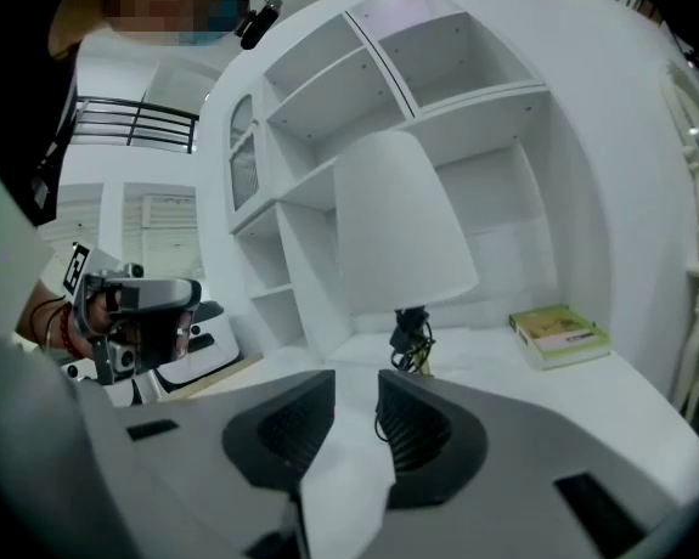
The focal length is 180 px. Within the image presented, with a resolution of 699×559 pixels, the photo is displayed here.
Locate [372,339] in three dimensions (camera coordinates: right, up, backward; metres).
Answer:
(0.076, -0.198, -0.586)

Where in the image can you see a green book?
[559, 334]

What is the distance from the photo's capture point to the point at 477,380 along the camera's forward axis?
0.896 ft

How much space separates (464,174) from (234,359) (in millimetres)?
1415

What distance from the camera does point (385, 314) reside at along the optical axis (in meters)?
0.616

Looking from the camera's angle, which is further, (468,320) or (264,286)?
(264,286)

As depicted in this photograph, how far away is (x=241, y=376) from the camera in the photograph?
52.4 cm

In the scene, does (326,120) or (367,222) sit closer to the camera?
(367,222)

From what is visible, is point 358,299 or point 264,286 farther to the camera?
point 264,286

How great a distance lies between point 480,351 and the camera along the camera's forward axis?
35.3cm

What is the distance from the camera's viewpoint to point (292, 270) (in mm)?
495

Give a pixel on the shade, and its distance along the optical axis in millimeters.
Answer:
(400, 231), 147 millimeters

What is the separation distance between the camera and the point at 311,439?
0.265 ft

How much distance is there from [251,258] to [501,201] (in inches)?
33.80

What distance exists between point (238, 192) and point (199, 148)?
6.380 feet

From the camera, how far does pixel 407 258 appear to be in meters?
0.144

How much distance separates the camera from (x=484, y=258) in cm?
45.5

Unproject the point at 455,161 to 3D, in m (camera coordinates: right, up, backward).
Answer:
(0.313, 0.351, -0.447)

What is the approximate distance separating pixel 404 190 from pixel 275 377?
567 mm
